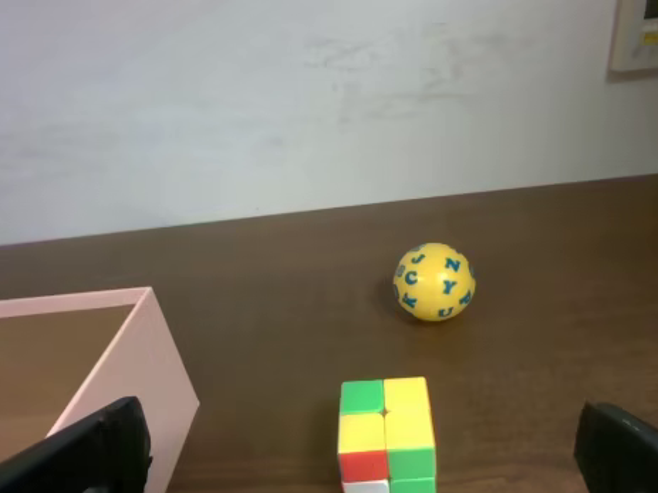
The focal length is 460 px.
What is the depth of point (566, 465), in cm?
26.6
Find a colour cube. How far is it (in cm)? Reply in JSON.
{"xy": [387, 438], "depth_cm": 23.3}
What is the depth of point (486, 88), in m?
0.564
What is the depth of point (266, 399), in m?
0.334
